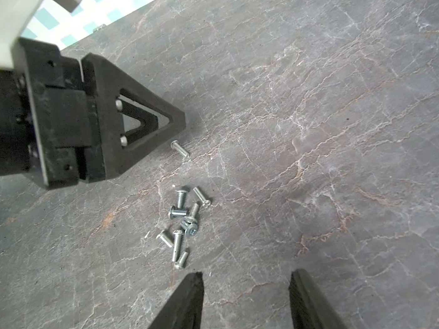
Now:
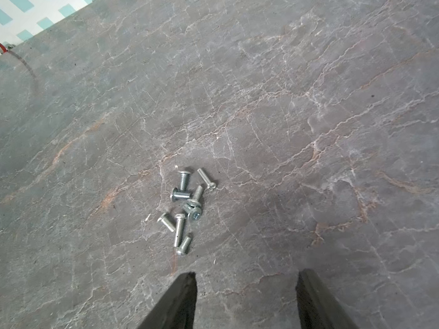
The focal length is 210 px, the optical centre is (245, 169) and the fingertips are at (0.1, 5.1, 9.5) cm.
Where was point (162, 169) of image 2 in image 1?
[160, 188]
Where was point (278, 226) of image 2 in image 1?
[268, 238]
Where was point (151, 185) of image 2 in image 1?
[150, 203]
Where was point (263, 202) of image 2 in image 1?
[254, 217]
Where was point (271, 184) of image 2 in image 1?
[261, 200]
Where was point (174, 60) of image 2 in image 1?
[171, 87]
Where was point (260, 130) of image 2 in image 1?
[250, 150]
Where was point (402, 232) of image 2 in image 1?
[376, 240]
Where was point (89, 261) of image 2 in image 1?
[90, 278]
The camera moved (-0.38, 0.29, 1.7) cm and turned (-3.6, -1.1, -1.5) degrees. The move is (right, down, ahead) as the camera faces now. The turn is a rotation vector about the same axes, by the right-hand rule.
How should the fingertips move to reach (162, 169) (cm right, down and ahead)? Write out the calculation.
Match in image 1: (160, 188)
Lens distortion: small
With the camera's turn undone = (160, 188) rotated by (3.6, 1.1, 1.5) degrees = (165, 173)
Shift in y = 173 - 169 = 4 px, too small to triangulate
Estimated depth ≈ 19.7 cm
Right of the camera = (x - centre x) × depth / focal length = (162 - 245) × 19.7 / 210 = -7.8 cm
Down from the camera = (y - centre y) × depth / focal length = (169 - 169) × 19.7 / 210 = 0.0 cm
From the fingertips = (right, down, depth) - fingertips = (-7.8, 0.0, 19.7) - (0.1, 5.1, 9.5) = (-7.9, -5.1, 10.2) cm
Between the fingers? no
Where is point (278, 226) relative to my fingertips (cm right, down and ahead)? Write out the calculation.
Match in image 1: (268, 238)
Lens distortion: small
With the camera's turn undone = (268, 238) rotated by (3.6, 1.1, 1.5) degrees = (270, 224)
Shift in x = 270 - 278 = -8 px, too small to triangulate
Estimated depth ≈ 14.7 cm
Right of the camera ≈ 2.3 cm
Down from the camera ≈ 3.7 cm
From the fingertips = (right, down, depth) - fingertips = (2.3, 3.7, 14.7) - (0.1, 5.1, 9.5) = (2.2, -1.4, 5.2) cm
Between the fingers? no
